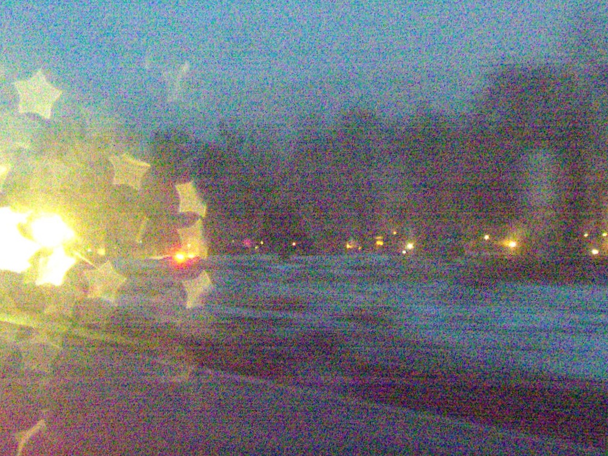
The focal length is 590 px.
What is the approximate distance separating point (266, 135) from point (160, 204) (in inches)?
659

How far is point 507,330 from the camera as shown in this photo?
305 inches

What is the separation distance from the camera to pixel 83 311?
29.4 ft

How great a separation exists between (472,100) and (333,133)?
15.2 m

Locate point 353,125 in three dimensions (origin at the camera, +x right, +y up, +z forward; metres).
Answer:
(5.71, 11.87, 71.66)

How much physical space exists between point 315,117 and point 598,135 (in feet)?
140

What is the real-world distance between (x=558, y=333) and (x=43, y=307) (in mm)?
7734

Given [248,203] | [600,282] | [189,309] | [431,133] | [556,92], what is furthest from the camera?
[248,203]

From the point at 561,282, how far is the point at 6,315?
13.0 m

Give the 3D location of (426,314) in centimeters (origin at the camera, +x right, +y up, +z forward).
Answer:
(177, -123, 900)

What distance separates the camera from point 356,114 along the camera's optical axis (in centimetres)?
7048

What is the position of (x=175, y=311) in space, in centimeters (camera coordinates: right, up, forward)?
(-198, -124, 886)

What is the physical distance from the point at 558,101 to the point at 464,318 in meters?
24.4

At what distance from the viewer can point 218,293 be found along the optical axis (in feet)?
39.4

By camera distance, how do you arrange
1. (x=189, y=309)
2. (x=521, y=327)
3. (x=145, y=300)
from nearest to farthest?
(x=521, y=327), (x=189, y=309), (x=145, y=300)

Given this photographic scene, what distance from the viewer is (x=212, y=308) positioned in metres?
9.50

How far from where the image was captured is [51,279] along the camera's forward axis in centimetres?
1596

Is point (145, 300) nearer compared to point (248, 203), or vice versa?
point (145, 300)

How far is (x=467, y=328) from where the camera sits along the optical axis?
319 inches

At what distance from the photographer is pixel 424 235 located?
35975 millimetres

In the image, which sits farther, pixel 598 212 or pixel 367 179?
pixel 367 179

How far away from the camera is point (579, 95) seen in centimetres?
2809

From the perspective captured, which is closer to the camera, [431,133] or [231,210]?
[431,133]
